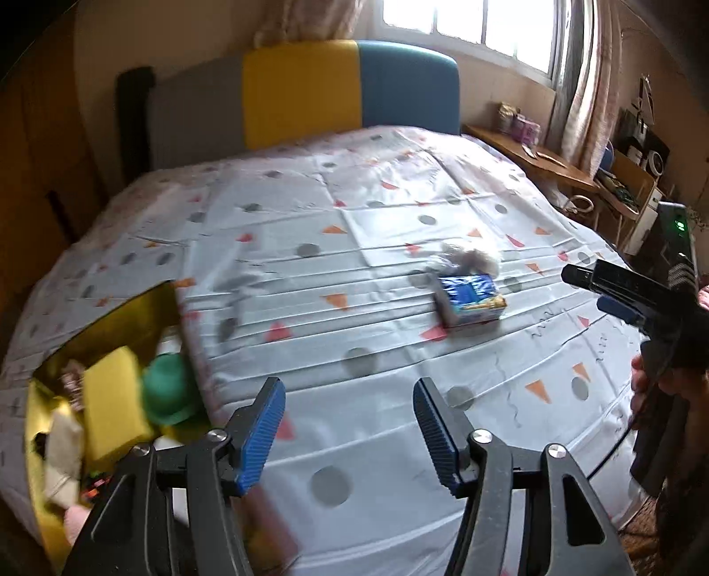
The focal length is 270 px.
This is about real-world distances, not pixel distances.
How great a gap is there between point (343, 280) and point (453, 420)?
0.801ft

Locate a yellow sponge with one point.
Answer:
(113, 399)

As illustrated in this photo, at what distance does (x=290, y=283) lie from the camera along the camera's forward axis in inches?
12.01

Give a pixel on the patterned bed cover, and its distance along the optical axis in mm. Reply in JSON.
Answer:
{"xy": [355, 248], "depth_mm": 351}

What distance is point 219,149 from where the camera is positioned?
2.334ft

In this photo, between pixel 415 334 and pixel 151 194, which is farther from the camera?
pixel 151 194

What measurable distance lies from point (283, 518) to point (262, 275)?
25.7 centimetres

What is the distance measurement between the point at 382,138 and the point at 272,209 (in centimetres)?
41.3

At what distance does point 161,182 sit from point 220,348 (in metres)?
0.599

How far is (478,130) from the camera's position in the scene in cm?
93.6

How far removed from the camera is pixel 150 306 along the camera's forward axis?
23.6cm

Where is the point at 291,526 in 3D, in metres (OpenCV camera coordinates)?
(-0.042, 0.157, 0.148)

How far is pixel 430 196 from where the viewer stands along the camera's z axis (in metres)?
0.455

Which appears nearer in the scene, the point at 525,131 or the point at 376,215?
the point at 376,215

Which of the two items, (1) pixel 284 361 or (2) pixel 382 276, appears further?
(2) pixel 382 276

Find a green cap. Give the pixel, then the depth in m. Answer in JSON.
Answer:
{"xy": [171, 390], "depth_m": 0.178}

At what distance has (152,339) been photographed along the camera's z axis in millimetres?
247

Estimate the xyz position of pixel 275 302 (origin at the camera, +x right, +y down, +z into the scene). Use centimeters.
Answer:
(-7.9, -0.8, 28.6)

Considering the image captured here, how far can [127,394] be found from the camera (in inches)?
6.81

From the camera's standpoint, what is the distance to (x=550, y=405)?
8.33 inches
